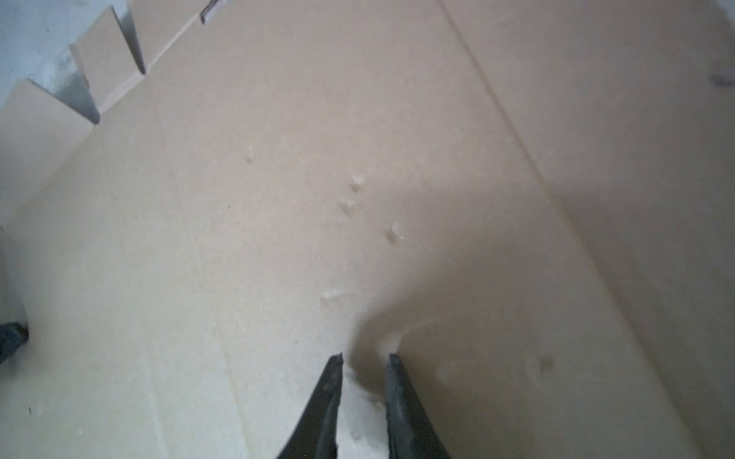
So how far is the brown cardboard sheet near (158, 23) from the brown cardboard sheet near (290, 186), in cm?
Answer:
approximately 14.7 centimeters
